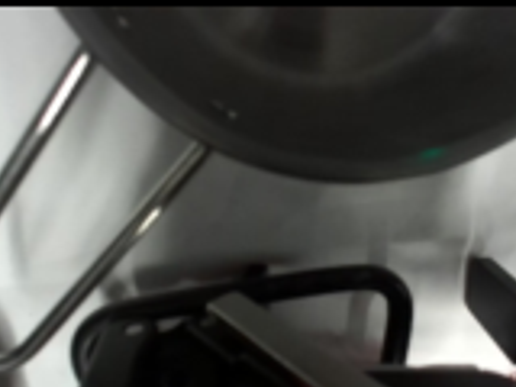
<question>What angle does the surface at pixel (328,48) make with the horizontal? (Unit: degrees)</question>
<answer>3 degrees</answer>
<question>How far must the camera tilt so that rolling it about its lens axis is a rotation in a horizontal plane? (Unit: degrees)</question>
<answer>18 degrees</answer>
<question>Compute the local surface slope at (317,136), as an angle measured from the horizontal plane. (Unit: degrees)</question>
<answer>79 degrees</answer>
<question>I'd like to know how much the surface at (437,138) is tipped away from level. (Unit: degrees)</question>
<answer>78 degrees</answer>
